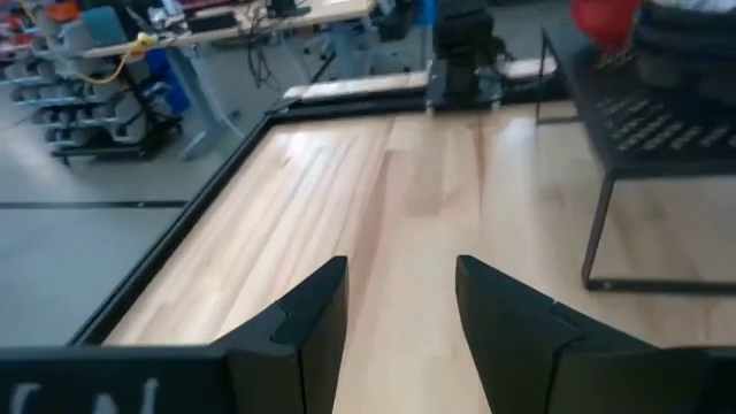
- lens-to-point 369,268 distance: 0.4m
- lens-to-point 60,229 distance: 2.3m
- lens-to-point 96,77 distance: 2.4m
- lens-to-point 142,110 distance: 2.8m
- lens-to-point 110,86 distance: 2.6m
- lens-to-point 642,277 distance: 0.3m
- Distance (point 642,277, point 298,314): 0.4m
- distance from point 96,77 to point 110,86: 0.2m
